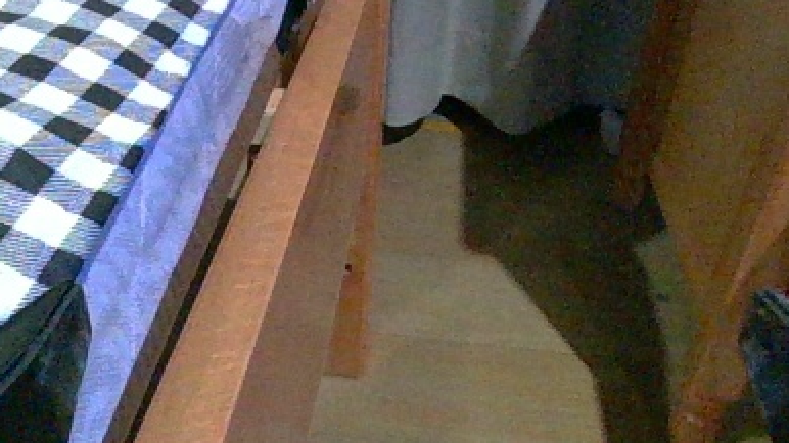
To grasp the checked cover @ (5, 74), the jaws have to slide left.
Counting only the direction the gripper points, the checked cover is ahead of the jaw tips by 10.1 centimetres.
